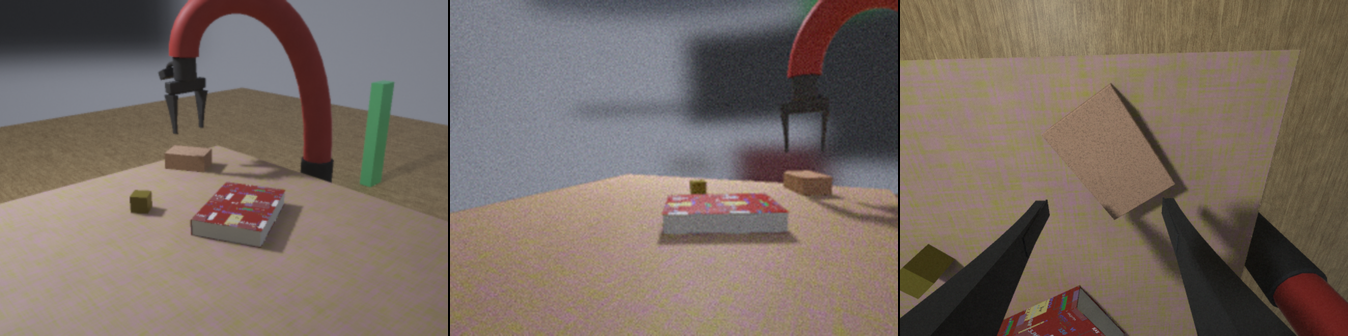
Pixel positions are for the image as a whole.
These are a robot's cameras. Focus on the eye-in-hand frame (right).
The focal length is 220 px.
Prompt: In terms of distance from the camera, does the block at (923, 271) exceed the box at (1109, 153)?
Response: Yes.

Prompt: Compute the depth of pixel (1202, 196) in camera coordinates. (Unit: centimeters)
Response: About 27.7 centimeters.

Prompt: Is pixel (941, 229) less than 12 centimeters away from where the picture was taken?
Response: No.

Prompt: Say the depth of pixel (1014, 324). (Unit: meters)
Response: 0.331 meters or so.

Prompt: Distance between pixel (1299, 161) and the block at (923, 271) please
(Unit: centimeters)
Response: My estimate is 153.3 centimeters.

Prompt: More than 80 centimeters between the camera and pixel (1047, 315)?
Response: No.

